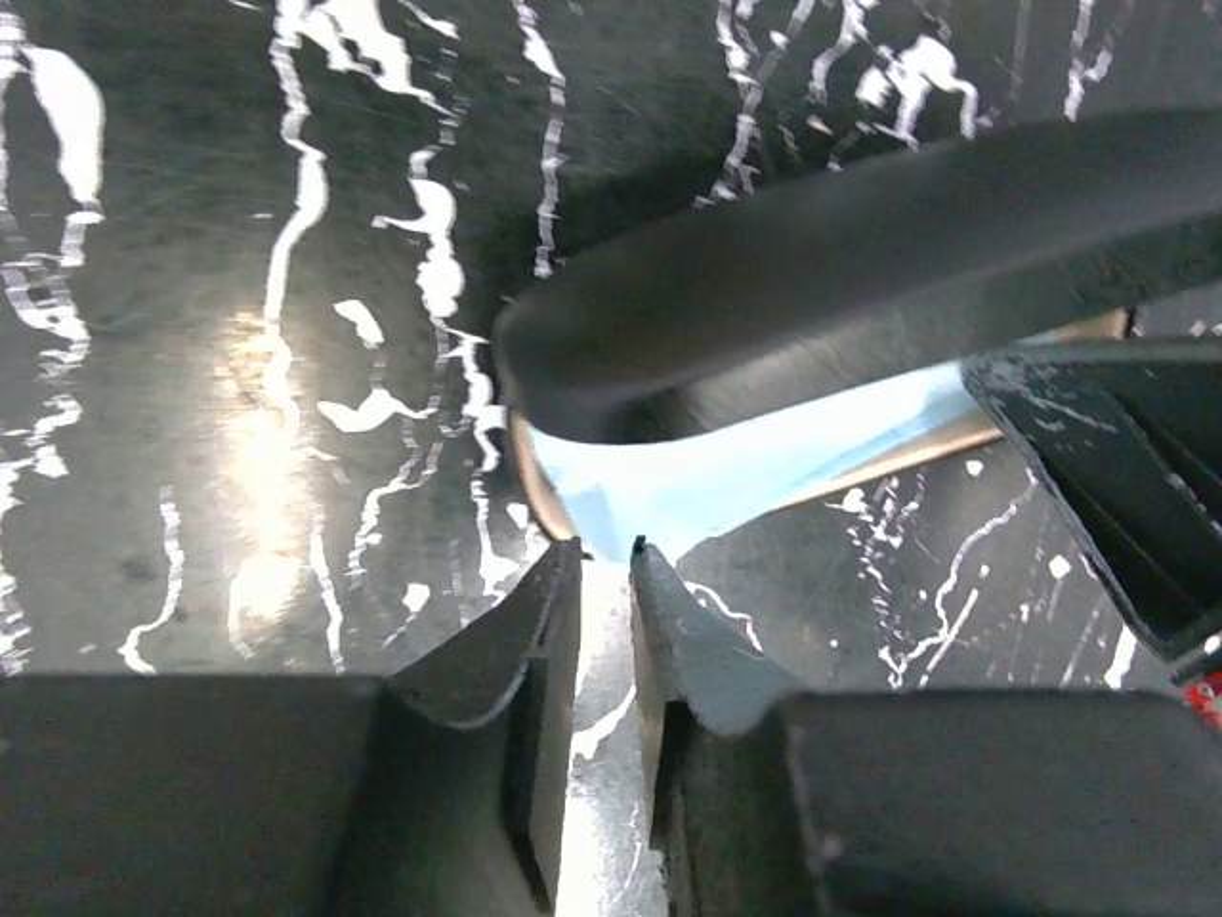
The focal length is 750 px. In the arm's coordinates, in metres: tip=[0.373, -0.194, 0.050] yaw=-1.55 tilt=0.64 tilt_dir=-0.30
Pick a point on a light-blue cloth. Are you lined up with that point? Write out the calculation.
Light-blue cloth: at (680, 491)
Where the gripper would land if lowered straight down: (586, 532)
Offset right in the image ≈ 0.019 m
Offset up in the image ≈ 0.011 m
Image right, in the arm's axes = (cos(yaw), sin(yaw)) = (cos(-1.55), sin(-1.55)) = (0.021, -1.000)
Image up, in the arm's axes = (-sin(yaw), cos(yaw)) = (1.000, 0.021)
Move = offset right * image right + offset up * image up = 0.019 * (0.021, -1.000) + 0.011 * (1.000, 0.021) = (0.011, -0.019) m
Target = tip + move = (0.373, -0.194) + (0.011, -0.019) = (0.384, -0.213) m
Distance to move = sqrt(0.011^2 + (-0.019)^2) = 0.022 m
Lined up (within 0.02 m)? 0.022 >= 0.02, so no
